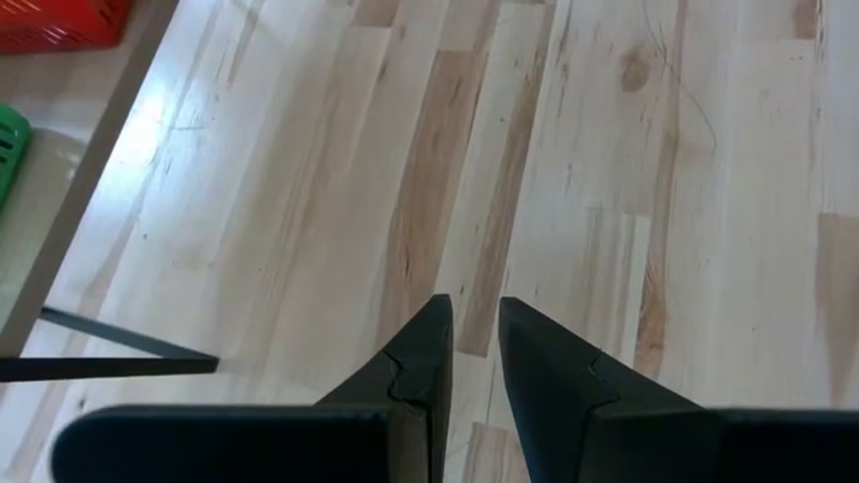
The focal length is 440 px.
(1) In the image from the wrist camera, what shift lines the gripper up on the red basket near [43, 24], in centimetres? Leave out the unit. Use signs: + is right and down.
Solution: -19.0, -8.3
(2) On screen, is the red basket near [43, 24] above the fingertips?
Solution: yes
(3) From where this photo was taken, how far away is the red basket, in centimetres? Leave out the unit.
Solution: 19.8
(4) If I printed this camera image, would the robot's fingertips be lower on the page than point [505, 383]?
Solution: no
